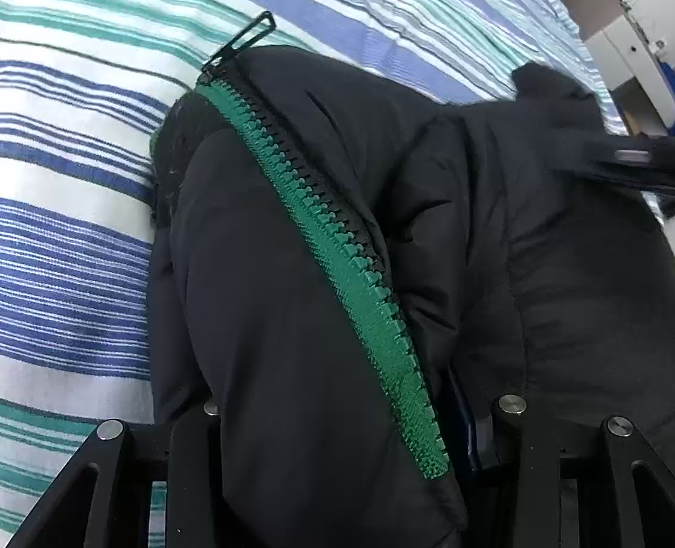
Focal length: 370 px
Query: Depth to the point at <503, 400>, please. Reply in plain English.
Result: It's about 81 mm away.
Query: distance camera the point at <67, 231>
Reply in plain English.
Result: It's roughly 120 mm from the lens.
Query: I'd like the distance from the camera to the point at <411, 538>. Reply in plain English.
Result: Somewhere near 62 mm.
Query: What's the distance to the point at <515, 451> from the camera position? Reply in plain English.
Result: It's 66 mm away.
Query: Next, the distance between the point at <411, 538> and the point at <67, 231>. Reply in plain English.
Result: About 153 mm.
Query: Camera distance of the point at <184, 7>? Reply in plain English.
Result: 171 mm or so.
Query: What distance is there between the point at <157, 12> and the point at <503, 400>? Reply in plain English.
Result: Best guess: 247 mm.
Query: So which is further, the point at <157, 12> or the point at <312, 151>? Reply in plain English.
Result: The point at <157, 12>.
